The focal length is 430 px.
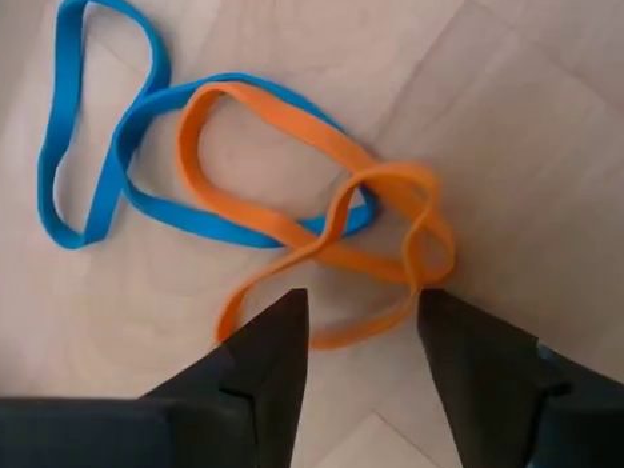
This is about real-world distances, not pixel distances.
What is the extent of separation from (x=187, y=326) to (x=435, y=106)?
0.086m

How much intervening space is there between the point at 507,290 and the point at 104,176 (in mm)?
102

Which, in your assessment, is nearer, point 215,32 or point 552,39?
point 552,39

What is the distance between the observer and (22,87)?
0.393 ft

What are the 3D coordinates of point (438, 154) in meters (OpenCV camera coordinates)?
(0.026, -0.017, 0.090)

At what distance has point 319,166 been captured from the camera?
98 millimetres

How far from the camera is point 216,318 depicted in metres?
0.117

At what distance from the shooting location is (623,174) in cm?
8.0

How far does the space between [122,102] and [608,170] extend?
0.365 ft

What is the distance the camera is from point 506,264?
9.0 cm

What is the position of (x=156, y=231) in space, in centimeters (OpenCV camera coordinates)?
(-4.1, -0.1, 11.7)

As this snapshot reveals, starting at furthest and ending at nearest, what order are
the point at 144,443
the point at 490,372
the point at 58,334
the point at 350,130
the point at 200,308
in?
the point at 58,334 > the point at 200,308 > the point at 350,130 > the point at 490,372 > the point at 144,443

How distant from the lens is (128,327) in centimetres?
12.8

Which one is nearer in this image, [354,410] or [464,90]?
[464,90]

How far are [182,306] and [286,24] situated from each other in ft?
0.251

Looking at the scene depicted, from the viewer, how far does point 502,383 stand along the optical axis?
6.9 centimetres

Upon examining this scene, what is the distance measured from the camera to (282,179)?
0.334 feet
